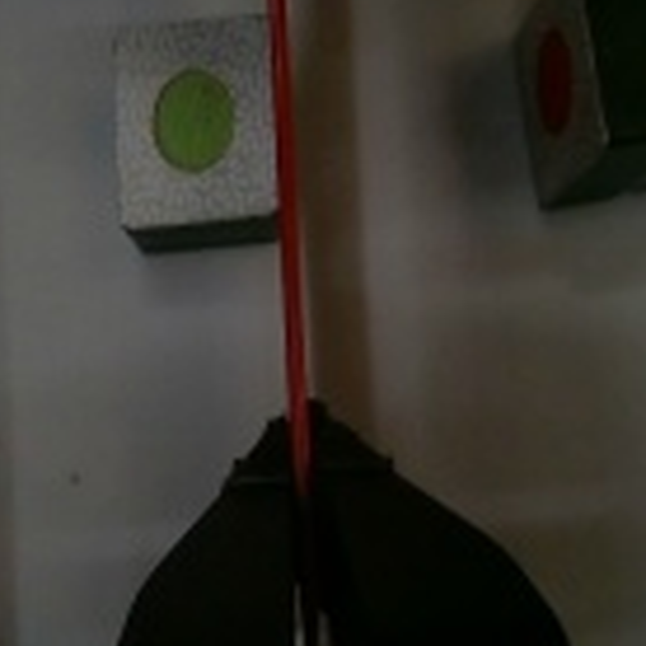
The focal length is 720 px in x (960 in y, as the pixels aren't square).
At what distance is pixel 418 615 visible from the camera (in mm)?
81

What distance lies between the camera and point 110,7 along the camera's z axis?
0.190m

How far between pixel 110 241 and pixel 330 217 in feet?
0.187

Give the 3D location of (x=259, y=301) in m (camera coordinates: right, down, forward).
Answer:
(-0.016, -0.004, 0.183)

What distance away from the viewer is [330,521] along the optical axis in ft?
0.346

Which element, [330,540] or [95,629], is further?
[95,629]

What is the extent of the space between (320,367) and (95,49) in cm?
8.7

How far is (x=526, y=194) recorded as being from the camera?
19.0 cm

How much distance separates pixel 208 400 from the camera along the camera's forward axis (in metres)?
0.180

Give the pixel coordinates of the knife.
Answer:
(278, 77)

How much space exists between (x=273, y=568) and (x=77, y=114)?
0.131 m

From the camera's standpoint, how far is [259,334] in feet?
0.597

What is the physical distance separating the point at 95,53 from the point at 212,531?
12.7cm

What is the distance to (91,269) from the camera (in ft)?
0.601

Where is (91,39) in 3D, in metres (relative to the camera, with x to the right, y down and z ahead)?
(-0.062, -0.056, 0.189)

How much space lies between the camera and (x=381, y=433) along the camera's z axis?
0.181m
